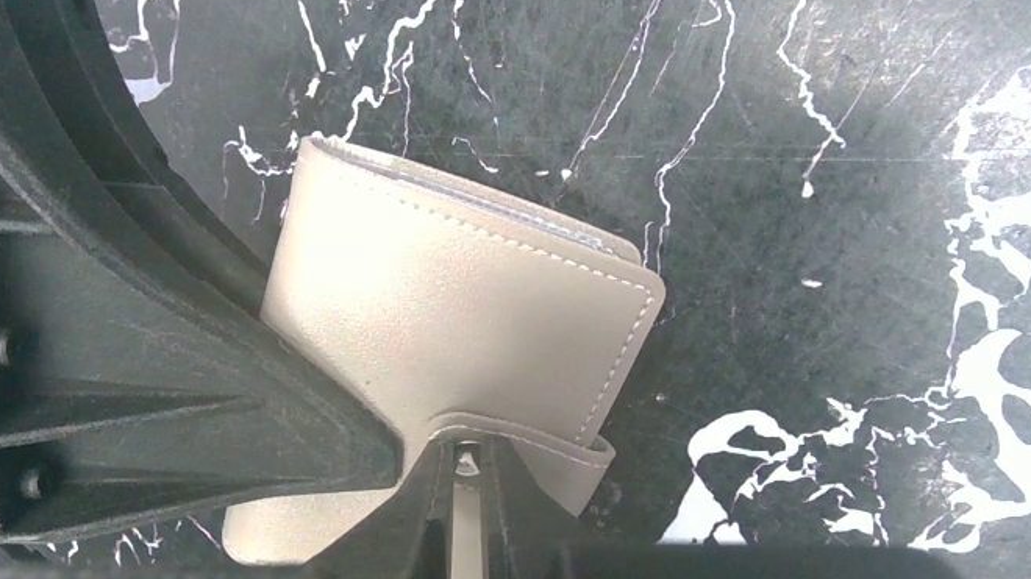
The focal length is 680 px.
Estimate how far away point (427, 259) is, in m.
0.135
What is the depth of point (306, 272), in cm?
13.7
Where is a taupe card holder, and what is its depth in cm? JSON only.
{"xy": [464, 303], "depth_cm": 13.9}
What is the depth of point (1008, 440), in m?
0.123
